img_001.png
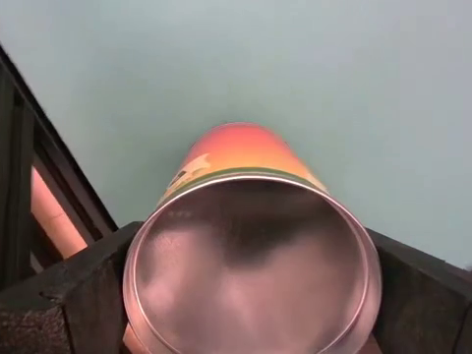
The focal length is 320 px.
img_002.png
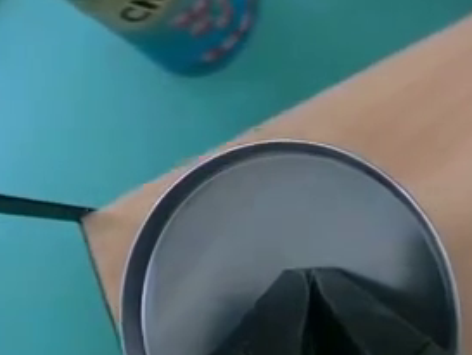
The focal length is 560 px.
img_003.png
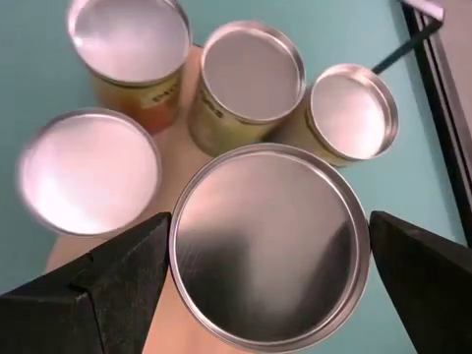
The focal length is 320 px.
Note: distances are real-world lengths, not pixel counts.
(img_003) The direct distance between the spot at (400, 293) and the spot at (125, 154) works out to 141 mm.
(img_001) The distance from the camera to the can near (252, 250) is 95 mm.
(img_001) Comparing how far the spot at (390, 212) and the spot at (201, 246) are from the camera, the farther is the spot at (390, 212).
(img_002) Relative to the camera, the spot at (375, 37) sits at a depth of 251 mm.
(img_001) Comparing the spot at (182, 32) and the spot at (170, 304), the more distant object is the spot at (182, 32).
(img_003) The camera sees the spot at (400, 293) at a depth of 87 mm.
